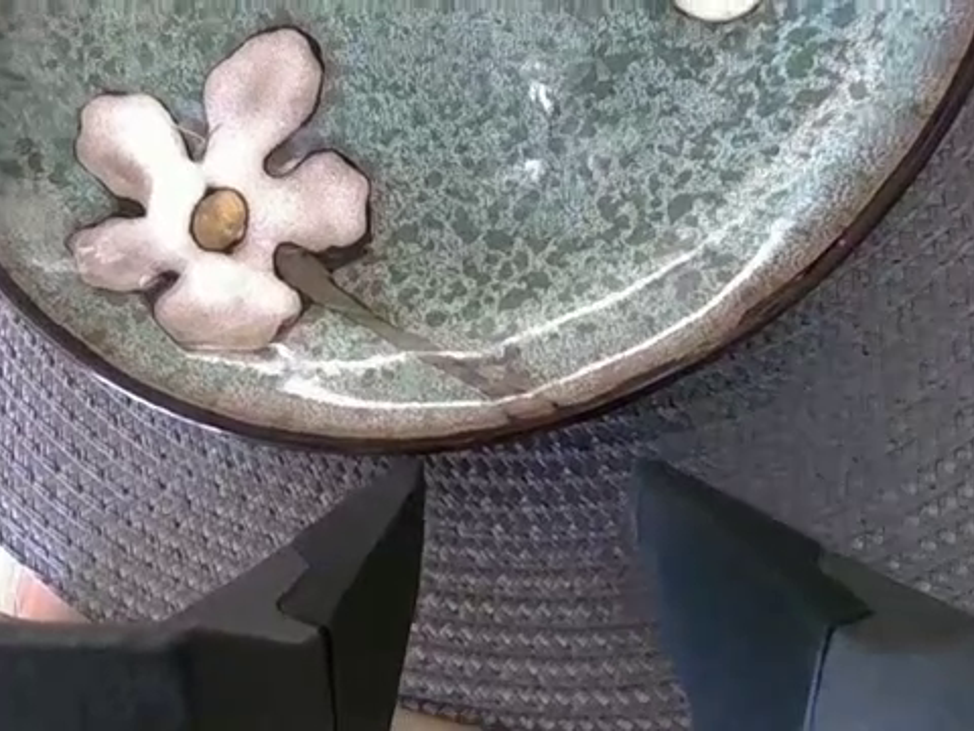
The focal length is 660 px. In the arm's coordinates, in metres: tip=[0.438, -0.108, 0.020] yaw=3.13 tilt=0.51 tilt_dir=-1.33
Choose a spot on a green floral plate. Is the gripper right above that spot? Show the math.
Green floral plate: pixel (384, 230)
Going straight down, the gripper lands at: (535, 483)
Error right in the picture ≈ -0.030 m
Error up in the picture ≈ 0.052 m
Picture right, in the arm's axes = (cos(yaw), sin(yaw)) = (cos(3.13), sin(3.13)) = (-1.000, 0.012)
Picture up, in the arm's axes = (-sin(yaw), cos(yaw)) = (-0.012, -1.000)
Move = error right · picture right + error up · picture up = -0.030 · (-1.000, 0.012) + 0.052 · (-0.012, -1.000) = (0.029, -0.052) m
New position = tip + move = (0.438, -0.108) + (0.029, -0.052) = (0.467, -0.160) m
Length of the move = √(0.029² + (-0.052)²) = 0.060 m
Lined up (within 0.02 m)? 0.060 ≥ 0.02, so no
